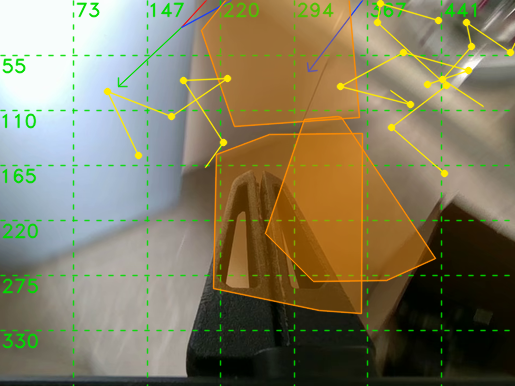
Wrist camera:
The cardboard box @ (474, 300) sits 1278 mm from the camera.
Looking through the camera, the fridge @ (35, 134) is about 722 mm away.
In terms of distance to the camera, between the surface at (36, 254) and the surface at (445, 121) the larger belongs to the surface at (36, 254).
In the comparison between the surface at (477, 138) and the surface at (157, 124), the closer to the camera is the surface at (477, 138).
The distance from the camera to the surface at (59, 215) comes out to 943 mm.
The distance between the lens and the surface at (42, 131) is 727 mm.
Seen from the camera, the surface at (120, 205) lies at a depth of 1081 mm.
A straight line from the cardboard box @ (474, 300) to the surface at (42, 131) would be 1451 mm long.
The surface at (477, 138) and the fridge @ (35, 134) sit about 814 mm from each other.
